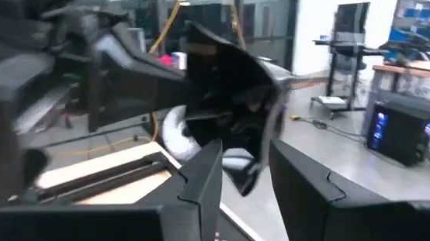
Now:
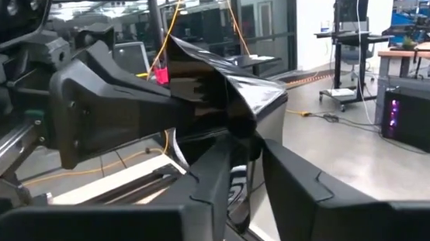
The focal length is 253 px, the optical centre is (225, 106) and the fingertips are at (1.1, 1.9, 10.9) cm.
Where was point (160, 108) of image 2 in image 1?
[175, 86]
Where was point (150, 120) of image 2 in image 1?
[164, 96]
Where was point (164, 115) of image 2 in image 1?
[177, 92]
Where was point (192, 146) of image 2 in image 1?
[199, 124]
